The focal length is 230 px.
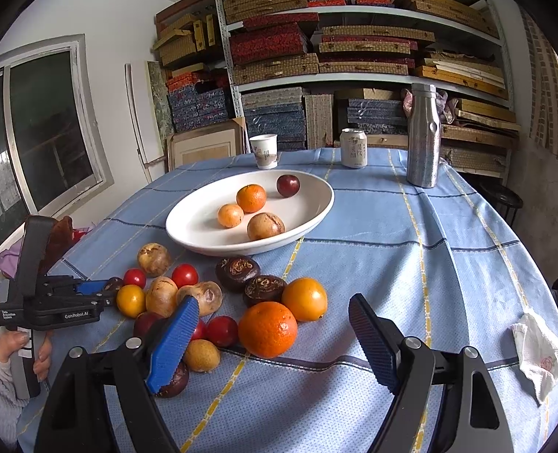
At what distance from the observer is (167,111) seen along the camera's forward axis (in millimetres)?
1482

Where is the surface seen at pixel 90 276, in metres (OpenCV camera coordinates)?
(-0.319, 0.080, 0.276)

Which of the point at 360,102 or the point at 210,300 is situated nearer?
the point at 210,300

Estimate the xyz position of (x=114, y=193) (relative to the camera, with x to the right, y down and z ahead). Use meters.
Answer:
(-1.073, -0.232, 1.183)

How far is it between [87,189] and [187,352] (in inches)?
59.38

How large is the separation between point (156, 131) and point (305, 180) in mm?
1572

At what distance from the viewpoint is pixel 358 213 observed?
329 mm

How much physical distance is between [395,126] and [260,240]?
1.30m

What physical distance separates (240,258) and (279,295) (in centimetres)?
6.7

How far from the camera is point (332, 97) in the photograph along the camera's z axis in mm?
1195

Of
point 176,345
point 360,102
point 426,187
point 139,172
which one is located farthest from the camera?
point 139,172

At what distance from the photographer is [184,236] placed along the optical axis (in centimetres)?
30.0

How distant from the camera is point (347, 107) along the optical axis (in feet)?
3.92

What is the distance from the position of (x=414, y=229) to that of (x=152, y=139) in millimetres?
1745

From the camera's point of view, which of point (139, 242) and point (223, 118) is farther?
point (223, 118)

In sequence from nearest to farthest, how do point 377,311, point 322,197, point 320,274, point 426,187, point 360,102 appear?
point 377,311 < point 320,274 < point 322,197 < point 426,187 < point 360,102

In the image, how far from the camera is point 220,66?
153.4 centimetres

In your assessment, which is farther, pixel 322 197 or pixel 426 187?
pixel 426 187

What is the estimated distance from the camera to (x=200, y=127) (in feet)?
4.93

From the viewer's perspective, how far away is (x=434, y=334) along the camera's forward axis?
141 millimetres

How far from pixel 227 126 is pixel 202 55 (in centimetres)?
70.5

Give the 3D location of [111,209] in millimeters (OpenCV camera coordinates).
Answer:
(-1079, -123, 1166)

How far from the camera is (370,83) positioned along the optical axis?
3.702ft
